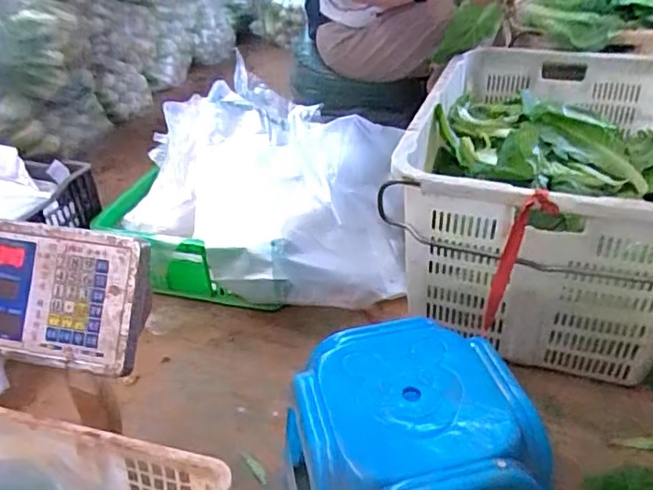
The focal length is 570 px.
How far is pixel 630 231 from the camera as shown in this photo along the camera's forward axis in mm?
739

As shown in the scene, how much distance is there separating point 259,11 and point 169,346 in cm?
192.0

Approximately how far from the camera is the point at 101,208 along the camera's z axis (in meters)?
1.257

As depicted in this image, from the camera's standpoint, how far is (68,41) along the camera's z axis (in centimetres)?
143.1

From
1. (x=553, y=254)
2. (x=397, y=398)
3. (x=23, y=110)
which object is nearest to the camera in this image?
(x=397, y=398)

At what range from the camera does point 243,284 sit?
1076 mm

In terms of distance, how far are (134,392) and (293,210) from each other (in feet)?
1.566

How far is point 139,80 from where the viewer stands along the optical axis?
6.119 ft

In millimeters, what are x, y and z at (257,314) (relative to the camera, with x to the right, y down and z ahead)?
(-132, 133, 1095)

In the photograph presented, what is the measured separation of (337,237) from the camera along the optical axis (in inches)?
44.74

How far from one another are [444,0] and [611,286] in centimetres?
81.0

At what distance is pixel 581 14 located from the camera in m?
1.428

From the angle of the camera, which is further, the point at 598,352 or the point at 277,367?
the point at 277,367

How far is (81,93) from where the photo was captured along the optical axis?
1.580 meters

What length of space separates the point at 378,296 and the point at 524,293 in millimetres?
290

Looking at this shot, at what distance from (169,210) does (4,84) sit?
65.5cm

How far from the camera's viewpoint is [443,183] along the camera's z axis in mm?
795

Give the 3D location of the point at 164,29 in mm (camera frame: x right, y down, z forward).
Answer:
(-581, -776, 2061)

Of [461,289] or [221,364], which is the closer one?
[461,289]

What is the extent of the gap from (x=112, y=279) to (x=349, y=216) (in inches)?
25.37

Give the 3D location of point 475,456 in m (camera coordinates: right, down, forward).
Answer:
(0.146, 0.207, 0.560)

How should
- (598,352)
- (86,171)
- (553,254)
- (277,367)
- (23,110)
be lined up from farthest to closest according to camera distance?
(23,110)
(86,171)
(277,367)
(598,352)
(553,254)
